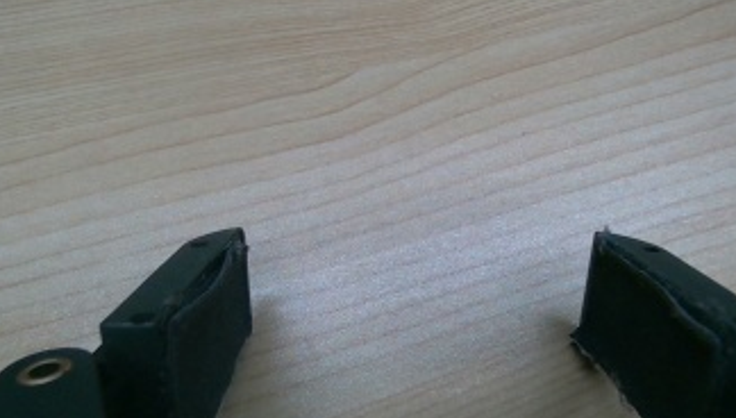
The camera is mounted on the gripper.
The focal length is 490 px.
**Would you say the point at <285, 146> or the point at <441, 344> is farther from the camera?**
The farther one is the point at <285, 146>.

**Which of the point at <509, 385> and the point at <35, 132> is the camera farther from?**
The point at <35, 132> is further away.

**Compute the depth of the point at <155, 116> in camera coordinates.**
The depth is 13.9 centimetres.

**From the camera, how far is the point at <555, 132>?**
Depth: 13.9 centimetres.

